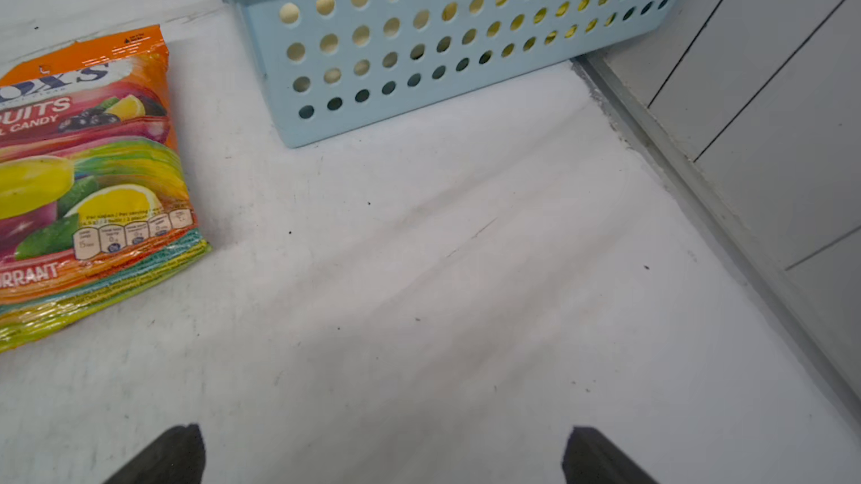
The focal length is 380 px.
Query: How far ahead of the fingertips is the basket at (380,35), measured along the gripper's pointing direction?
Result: 12.9 cm
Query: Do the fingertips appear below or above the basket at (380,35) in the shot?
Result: below
